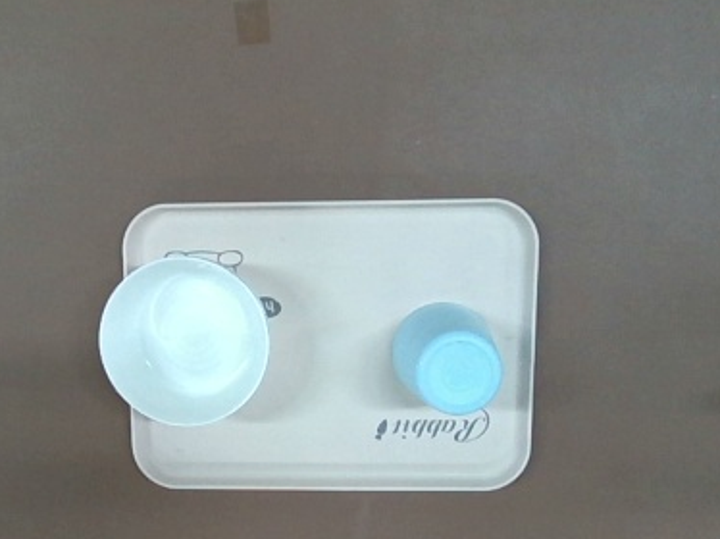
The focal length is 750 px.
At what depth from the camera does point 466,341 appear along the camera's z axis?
1.570ft

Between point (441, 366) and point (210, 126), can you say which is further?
point (210, 126)

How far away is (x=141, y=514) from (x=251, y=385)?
0.16m

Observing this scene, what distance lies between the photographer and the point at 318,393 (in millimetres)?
568

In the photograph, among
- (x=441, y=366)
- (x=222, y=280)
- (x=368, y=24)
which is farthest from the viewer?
(x=368, y=24)

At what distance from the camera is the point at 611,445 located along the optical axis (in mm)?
582

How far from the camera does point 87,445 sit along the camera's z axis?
56.3 centimetres

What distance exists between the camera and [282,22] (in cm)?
55.1

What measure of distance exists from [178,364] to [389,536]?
21.5 centimetres

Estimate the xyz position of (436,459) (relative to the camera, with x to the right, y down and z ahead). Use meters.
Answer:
(0.058, 0.147, 0.574)

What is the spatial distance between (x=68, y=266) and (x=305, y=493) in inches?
10.03

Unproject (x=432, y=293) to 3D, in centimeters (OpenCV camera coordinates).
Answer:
(5.3, 1.9, 56.8)

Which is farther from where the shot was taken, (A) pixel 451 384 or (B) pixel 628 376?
(B) pixel 628 376

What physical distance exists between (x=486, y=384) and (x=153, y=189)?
11.00 inches

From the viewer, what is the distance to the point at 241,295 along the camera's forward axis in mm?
518

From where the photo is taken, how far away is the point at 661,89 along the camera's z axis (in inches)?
22.32

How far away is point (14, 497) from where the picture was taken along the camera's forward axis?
56.2 cm

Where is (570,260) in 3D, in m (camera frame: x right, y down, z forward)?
(0.153, -0.005, 0.572)

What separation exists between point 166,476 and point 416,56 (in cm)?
36.7

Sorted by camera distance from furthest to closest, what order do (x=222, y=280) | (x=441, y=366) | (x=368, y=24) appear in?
(x=368, y=24) > (x=222, y=280) > (x=441, y=366)

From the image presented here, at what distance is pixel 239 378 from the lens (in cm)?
53.2

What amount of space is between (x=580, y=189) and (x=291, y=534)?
341 millimetres

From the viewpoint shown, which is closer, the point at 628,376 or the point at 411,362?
the point at 411,362
